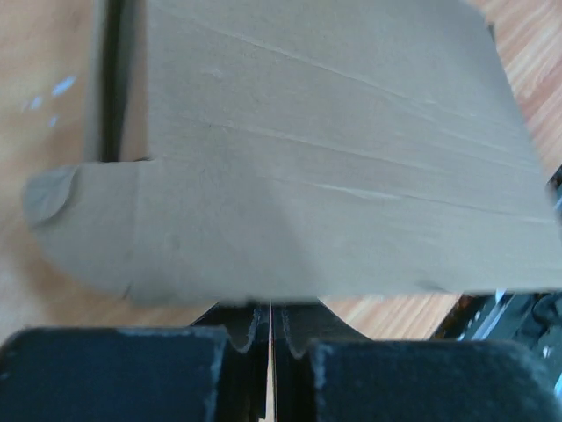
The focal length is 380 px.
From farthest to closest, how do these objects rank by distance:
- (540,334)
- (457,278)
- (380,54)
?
(540,334)
(380,54)
(457,278)

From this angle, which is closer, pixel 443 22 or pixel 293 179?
pixel 293 179

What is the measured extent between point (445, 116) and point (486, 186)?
37mm

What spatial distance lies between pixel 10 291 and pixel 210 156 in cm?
8.3

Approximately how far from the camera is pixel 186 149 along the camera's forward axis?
0.349 feet

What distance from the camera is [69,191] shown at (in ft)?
0.337

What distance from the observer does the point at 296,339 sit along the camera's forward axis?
0.230 ft

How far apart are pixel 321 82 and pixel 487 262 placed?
0.099m

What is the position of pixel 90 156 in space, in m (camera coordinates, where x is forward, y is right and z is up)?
(0.135, -0.069, 0.020)

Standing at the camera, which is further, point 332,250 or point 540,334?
point 540,334

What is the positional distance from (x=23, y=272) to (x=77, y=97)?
0.211 ft

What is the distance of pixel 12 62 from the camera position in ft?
0.412

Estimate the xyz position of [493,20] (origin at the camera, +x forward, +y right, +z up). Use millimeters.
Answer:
(281, 157, 141)

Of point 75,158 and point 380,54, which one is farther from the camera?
point 380,54

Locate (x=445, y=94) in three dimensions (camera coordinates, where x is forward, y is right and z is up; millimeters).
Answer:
(183, 79, 56)

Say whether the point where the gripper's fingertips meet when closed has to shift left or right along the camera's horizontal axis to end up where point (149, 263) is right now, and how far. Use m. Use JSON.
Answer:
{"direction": "left", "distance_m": 0.029}

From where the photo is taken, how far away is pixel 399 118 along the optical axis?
0.159 meters

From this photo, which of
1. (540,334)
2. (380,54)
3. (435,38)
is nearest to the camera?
(380,54)

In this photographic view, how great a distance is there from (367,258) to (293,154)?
41mm

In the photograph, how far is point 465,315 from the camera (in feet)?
0.855

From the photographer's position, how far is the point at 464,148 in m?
0.175

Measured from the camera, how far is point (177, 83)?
11.2 cm

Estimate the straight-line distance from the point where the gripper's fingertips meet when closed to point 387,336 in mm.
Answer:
106

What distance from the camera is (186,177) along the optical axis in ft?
0.340

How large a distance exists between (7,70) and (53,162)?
3.3 centimetres

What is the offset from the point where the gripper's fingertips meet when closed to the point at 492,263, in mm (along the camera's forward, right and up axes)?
(8, 91, -3)

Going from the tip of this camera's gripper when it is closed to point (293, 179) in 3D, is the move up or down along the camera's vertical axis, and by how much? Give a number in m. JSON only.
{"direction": "up", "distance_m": 0.029}
